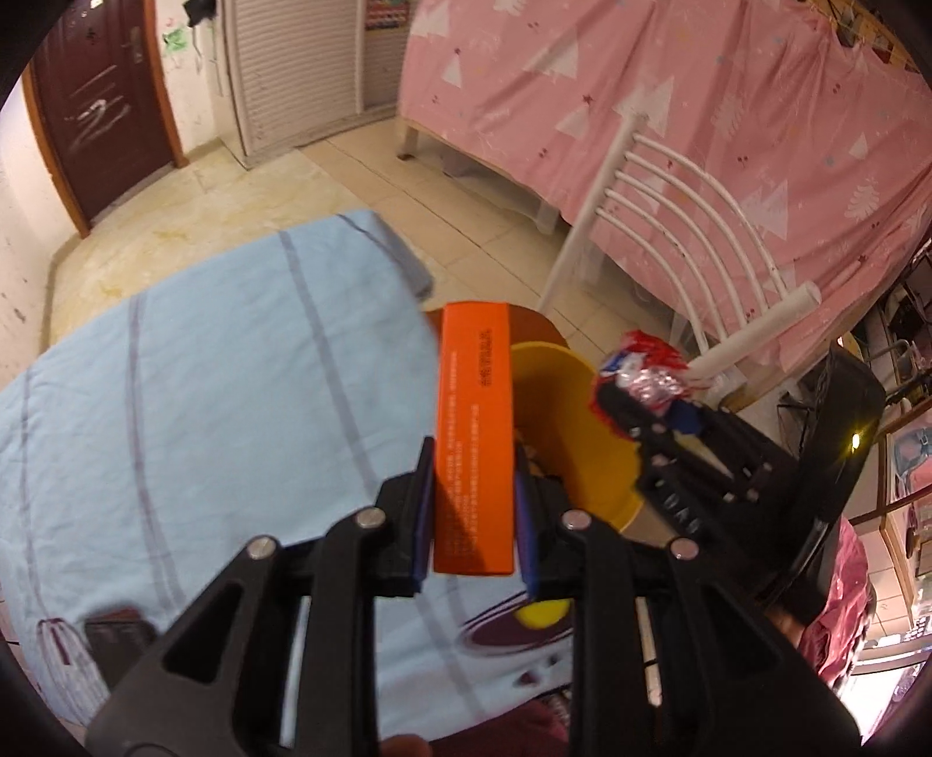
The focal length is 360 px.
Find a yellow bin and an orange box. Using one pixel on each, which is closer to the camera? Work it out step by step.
Yellow bin: at (597, 466), depth ≈ 42.1 cm
Orange box: at (473, 461), depth ≈ 10.2 cm
Comparison: 10.2 < 42.1
Closer: orange box
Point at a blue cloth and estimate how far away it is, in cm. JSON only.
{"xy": [250, 395], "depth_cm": 20.6}
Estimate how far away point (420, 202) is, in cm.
146.1
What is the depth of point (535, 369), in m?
0.421
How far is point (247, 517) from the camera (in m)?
0.169
